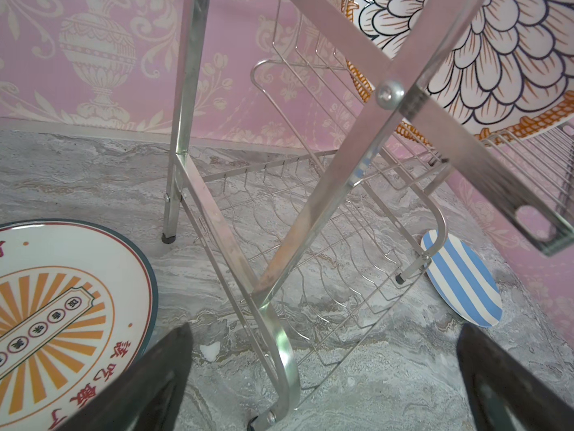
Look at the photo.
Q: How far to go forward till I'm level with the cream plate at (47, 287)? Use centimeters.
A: 13.4 cm forward.
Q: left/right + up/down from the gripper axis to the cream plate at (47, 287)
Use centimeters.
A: Go 27.4 cm to the left and 12.0 cm down.
